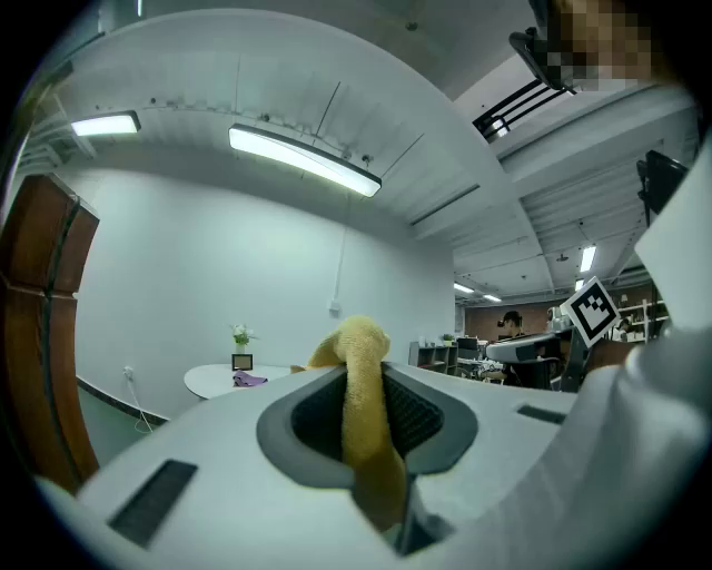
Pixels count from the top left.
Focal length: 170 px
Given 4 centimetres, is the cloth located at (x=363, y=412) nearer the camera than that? No.
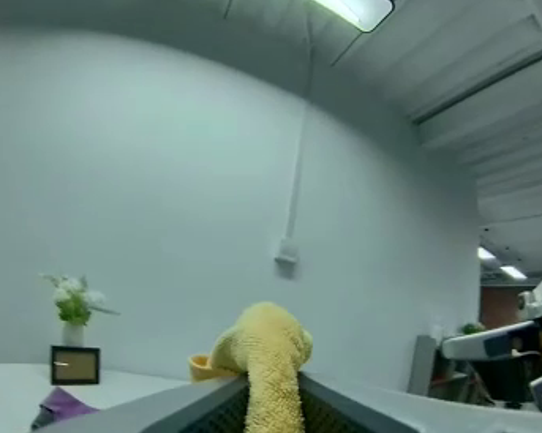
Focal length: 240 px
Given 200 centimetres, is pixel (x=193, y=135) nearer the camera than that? Yes.
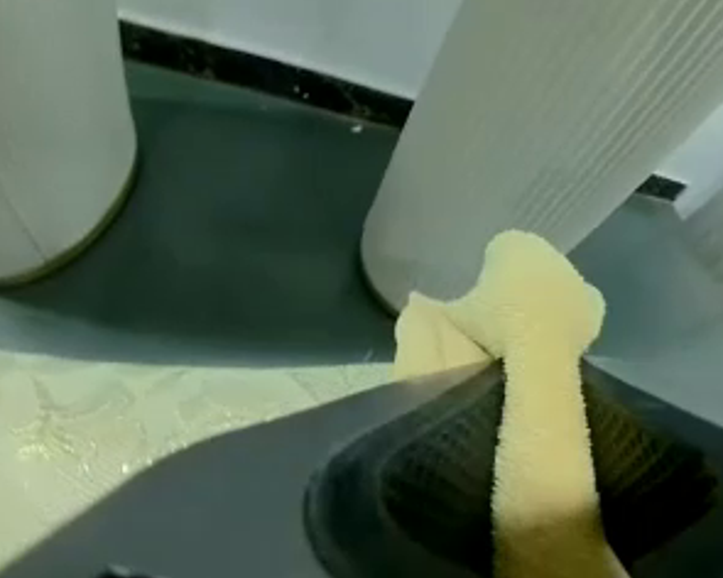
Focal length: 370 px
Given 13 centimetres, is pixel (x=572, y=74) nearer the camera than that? No.
